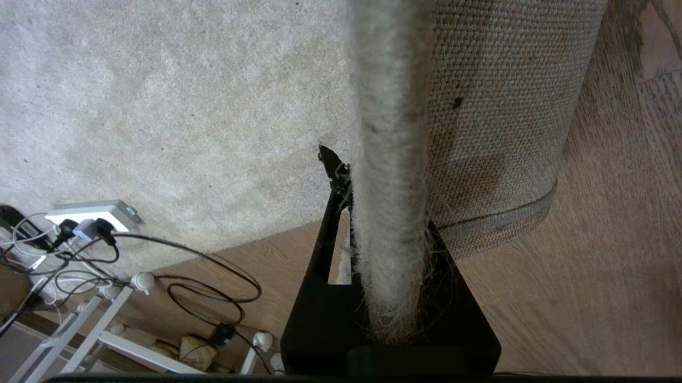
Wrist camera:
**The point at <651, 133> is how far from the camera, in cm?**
That's 30.3cm.

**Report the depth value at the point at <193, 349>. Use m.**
It's roughly 1.022m from the lens.

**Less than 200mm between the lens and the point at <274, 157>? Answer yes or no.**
no

